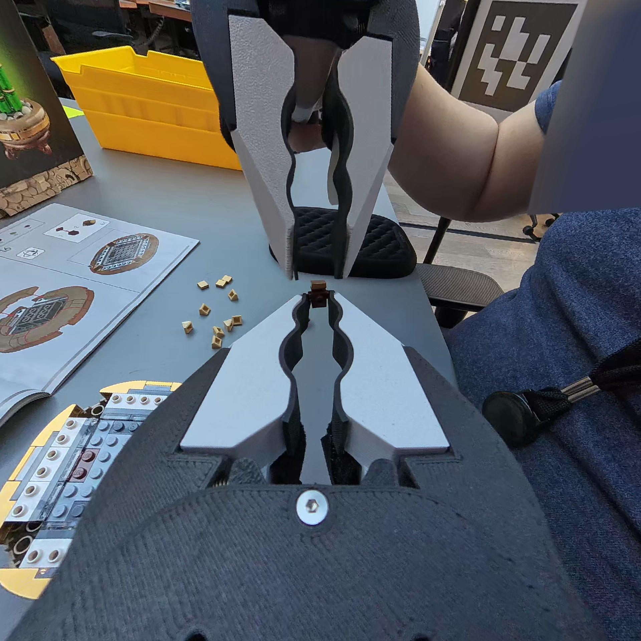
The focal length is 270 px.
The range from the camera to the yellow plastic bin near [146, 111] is 385 millimetres.
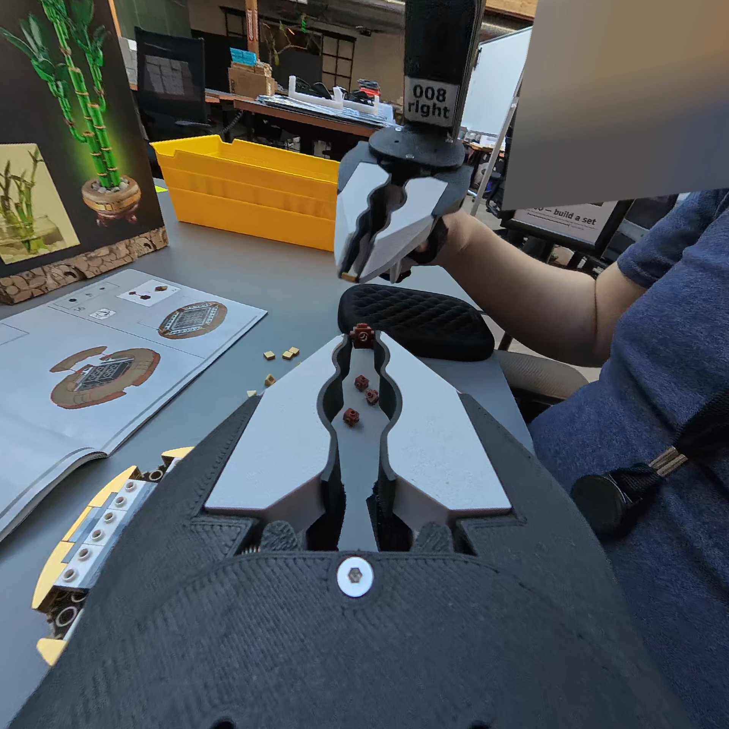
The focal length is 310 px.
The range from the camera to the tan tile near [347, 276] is 173 millimetres.
